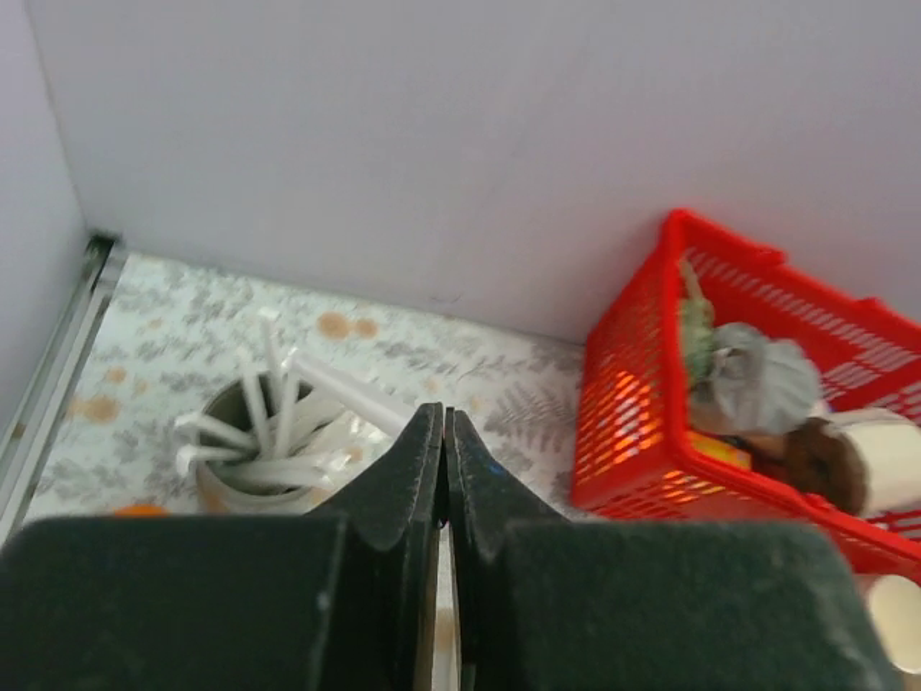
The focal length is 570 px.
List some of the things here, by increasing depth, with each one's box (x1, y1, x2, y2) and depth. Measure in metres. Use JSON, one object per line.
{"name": "white plastic utensil", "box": [176, 445, 246, 477], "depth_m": 0.388}
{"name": "white plastic utensil", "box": [291, 350, 413, 438], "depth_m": 0.397}
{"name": "white plastic utensil", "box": [227, 453, 348, 489], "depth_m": 0.404}
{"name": "white plastic utensil", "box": [258, 308, 283, 415], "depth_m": 0.439}
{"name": "white plastic utensil", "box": [236, 347, 272, 453], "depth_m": 0.440}
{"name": "white plastic utensil", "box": [174, 413, 259, 451], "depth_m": 0.445}
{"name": "white plastic utensil", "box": [272, 360, 301, 458], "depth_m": 0.448}
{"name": "red plastic basket", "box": [571, 210, 921, 583], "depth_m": 0.536}
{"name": "green plush toy", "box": [678, 259, 714, 389], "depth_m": 0.661}
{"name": "brown round object", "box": [783, 417, 868, 515], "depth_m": 0.666}
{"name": "yellow box", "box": [688, 430, 751, 471], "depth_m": 0.693}

